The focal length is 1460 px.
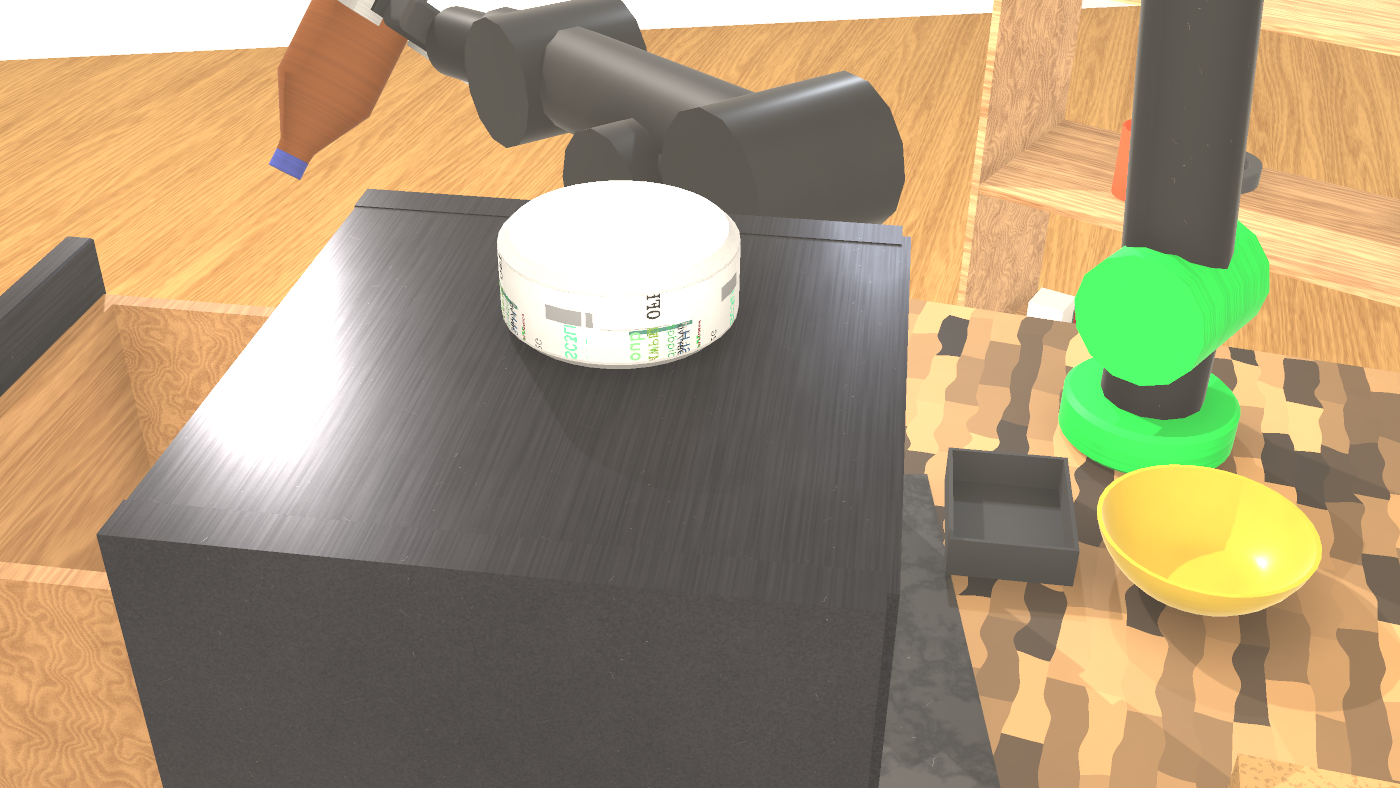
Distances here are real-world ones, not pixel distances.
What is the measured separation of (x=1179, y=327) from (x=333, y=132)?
741mm

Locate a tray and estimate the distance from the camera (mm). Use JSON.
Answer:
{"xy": [1009, 517], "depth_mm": 973}

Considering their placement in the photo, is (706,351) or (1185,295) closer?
(706,351)

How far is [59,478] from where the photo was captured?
59.2 centimetres

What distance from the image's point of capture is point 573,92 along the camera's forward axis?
1006 mm

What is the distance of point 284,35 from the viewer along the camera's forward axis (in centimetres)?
387.9

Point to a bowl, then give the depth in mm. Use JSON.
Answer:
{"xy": [1207, 539], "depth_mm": 951}

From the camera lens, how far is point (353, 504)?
43.1 centimetres

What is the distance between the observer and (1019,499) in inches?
38.99

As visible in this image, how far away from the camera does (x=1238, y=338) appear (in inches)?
104.27

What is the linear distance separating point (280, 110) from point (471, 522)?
0.955 metres

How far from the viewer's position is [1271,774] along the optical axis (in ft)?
2.298

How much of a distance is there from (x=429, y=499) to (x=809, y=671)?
4.83 inches

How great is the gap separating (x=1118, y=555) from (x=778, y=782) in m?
0.505

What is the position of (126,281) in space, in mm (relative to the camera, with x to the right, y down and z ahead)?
(-1089, -214, 2780)

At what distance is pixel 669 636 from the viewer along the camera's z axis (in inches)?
16.08

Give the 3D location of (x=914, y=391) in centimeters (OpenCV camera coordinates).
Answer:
(16.3, -0.2, 111.1)

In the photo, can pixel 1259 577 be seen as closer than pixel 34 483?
No

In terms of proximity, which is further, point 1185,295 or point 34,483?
point 1185,295
